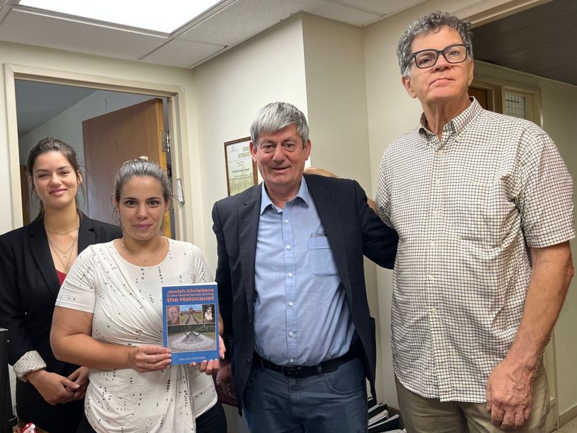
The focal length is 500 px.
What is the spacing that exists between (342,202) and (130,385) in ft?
2.76

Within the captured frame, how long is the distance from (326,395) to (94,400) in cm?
68

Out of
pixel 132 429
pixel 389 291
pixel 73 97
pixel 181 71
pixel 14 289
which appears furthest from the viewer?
pixel 73 97

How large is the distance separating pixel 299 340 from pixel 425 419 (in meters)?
0.44

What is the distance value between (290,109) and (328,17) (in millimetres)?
1172

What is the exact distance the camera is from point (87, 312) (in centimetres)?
144

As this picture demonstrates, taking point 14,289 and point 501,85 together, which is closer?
point 14,289

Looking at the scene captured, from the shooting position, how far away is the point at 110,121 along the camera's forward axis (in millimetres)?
3520

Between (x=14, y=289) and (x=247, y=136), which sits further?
(x=247, y=136)

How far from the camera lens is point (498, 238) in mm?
1377

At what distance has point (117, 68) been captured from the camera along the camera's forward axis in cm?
295

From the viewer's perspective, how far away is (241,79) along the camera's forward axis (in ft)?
9.34

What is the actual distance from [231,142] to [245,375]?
1647mm

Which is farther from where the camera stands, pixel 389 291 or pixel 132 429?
pixel 389 291

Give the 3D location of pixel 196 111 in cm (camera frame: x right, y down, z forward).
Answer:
(-60, -68, 324)

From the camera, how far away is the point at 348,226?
1.61m

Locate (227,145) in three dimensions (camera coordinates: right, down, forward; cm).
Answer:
(-36, -42, 297)

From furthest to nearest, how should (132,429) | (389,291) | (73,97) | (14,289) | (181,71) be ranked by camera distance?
(73,97) > (181,71) > (389,291) > (14,289) > (132,429)

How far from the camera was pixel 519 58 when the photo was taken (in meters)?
3.14

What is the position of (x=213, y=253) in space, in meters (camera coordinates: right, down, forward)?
(-0.48, 0.23, 3.18)

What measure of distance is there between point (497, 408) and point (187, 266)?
955mm

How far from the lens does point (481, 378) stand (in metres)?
1.40

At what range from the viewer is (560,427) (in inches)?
139
